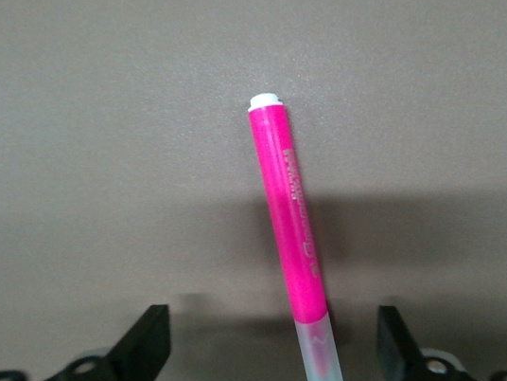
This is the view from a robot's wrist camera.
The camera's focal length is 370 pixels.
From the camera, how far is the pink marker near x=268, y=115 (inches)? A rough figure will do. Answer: 6
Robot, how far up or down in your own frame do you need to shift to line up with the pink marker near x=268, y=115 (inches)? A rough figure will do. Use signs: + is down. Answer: -3
